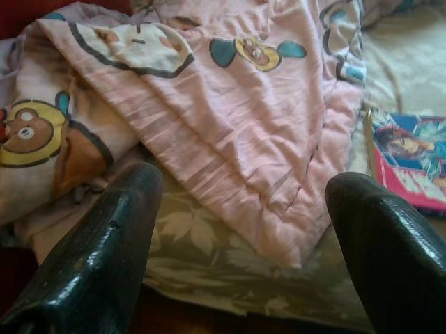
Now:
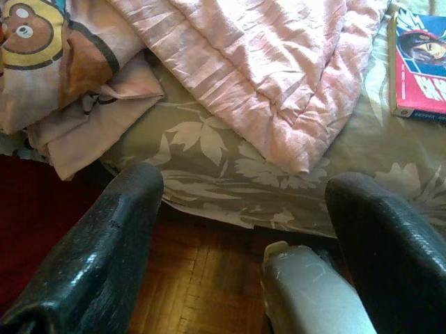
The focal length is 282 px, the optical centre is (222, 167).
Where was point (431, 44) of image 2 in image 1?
[404, 139]
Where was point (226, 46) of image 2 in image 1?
[216, 142]
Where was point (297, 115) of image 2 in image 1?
[287, 208]
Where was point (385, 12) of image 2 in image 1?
[360, 109]
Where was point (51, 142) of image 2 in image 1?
[38, 233]
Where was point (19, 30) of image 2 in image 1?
[21, 131]
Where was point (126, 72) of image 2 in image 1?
[119, 165]
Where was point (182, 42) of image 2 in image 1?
[175, 138]
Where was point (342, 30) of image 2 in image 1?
[323, 127]
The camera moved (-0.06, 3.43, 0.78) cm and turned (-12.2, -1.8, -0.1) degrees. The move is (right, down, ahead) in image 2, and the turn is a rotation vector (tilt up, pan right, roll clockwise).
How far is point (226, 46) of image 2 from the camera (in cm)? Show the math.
Match in image 1: (216, 142)
Lens distortion: small
Without the rotation = (216, 142) rotated by (12.2, 1.8, 0.1) degrees = (225, 79)
Shift in y = 79 - 46 = 33 px
Pixels from centre = 79 - 167 = -88 px
Depth = (focal length · move down - pixels from centre · move ahead) / shift = (282 · 3.43 - (-88) · 0.78) / 33 = (967.26 - (-68.64)) / 33 = 1035.9 / 33 = 31.4 cm
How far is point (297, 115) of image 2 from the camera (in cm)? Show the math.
Match in image 1: (287, 208)
Lens distortion: small
Without the rotation = (287, 208) rotated by (12.2, 1.8, 0.1) degrees = (296, 148)
Shift in y = 148 - 115 = 33 px
Pixels from centre = 148 - 167 = -19 px
Depth = (focal length · move down - pixels from centre · move ahead) / shift = (282 · 3.43 - (-19) · 0.78) / 33 = (967.26 - (-14.82)) / 33 = 982.08 / 33 = 29.8 cm
